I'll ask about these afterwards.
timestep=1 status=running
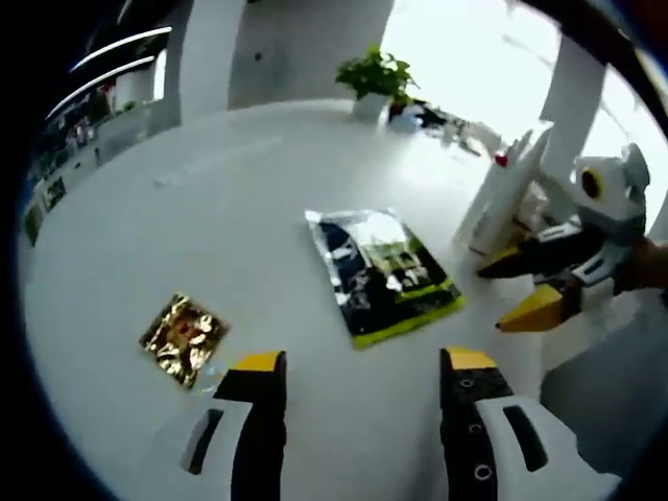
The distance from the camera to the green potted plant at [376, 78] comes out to 680 millimeters.
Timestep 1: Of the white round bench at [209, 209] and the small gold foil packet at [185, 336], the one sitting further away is the white round bench.
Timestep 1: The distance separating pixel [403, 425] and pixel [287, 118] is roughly 823 millimeters.
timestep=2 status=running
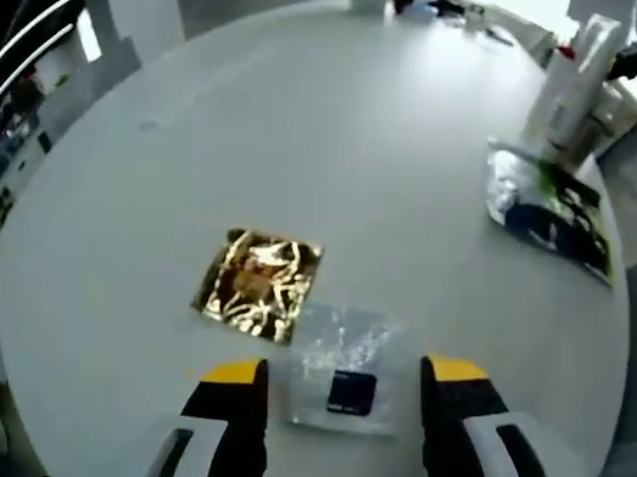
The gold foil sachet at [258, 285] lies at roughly 145 millimeters from the camera.
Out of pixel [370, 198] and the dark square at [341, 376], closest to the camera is the dark square at [341, 376].
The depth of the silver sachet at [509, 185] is 167 millimeters.
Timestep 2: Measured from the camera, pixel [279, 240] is 160 millimeters away.
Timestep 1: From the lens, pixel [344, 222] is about 249 millimeters away.
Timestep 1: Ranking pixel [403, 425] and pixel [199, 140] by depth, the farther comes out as pixel [199, 140].
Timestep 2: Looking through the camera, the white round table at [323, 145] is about 206 millimeters away.
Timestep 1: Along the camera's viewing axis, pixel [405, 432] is 111 millimeters out.
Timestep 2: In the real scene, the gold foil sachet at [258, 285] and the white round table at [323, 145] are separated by 127 millimeters, point to point.
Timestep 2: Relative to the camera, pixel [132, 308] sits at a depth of 142 millimeters.
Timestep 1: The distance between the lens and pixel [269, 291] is 171 millimeters.
